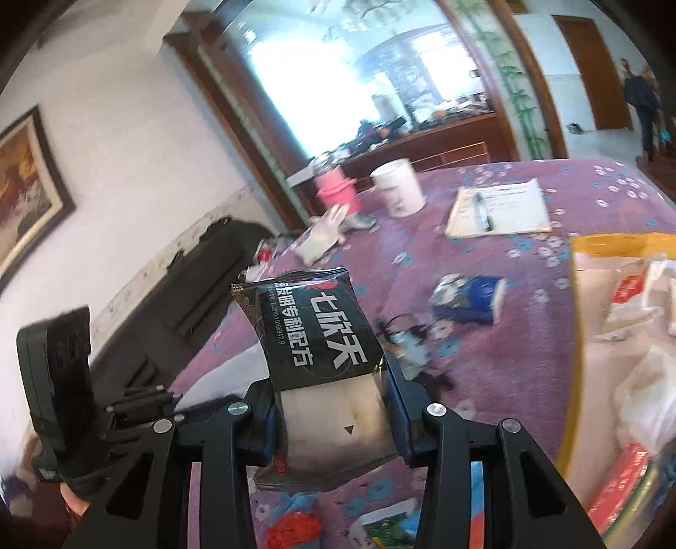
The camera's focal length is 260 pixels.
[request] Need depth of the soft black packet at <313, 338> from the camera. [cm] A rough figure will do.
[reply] 11 centimetres
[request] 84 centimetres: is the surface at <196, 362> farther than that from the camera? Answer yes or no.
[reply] no
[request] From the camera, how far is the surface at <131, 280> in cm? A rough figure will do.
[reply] 115 centimetres
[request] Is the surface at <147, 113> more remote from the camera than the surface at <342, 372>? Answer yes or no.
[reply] yes
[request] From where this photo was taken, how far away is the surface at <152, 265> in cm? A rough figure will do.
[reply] 125 centimetres
